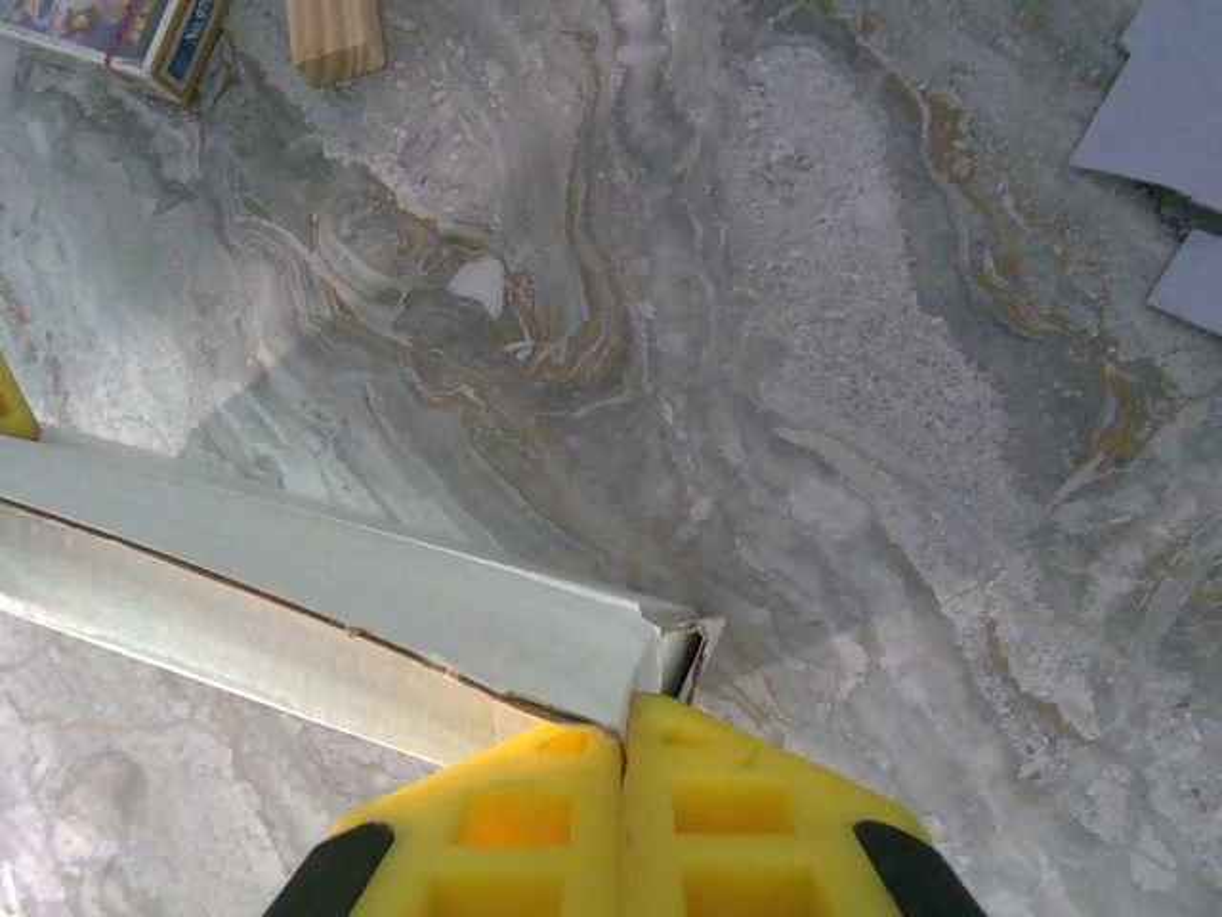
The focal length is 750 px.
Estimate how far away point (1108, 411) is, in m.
0.210
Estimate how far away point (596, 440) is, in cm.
23.8
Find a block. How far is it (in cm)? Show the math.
Location: (337, 46)
Edges: (290, 45), (383, 36)
Apparent size = √((383 - 290)² + (45 - 36)²) = 93 px
True size ≈ 3.2 cm
Depth = focal length · true size / apparent size = 750 · 3.2 / 93 = 25.8 cm
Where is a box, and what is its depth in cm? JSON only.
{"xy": [155, 42], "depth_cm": 26.4}
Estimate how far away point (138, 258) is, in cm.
27.8
